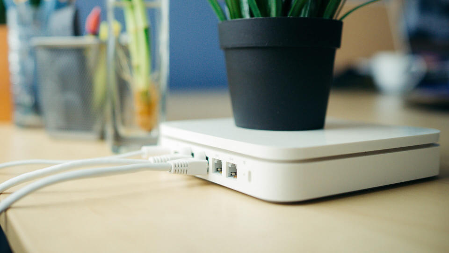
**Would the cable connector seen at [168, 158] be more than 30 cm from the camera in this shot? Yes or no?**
yes

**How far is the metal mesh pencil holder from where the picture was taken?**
around 65.1 cm

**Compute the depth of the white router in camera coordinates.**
around 40.2 cm

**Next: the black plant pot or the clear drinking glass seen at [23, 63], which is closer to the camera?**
the black plant pot

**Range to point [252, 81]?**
around 46.7 cm

